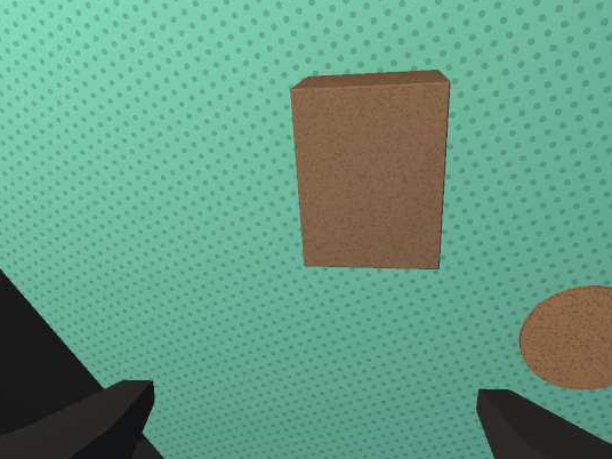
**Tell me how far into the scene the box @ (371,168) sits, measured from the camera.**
22.5 centimeters.

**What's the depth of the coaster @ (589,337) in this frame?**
30.3 centimeters.

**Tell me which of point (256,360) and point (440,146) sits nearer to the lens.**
Point (440,146).

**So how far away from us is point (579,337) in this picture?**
30.4 centimeters.

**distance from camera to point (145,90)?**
28.5 centimeters.

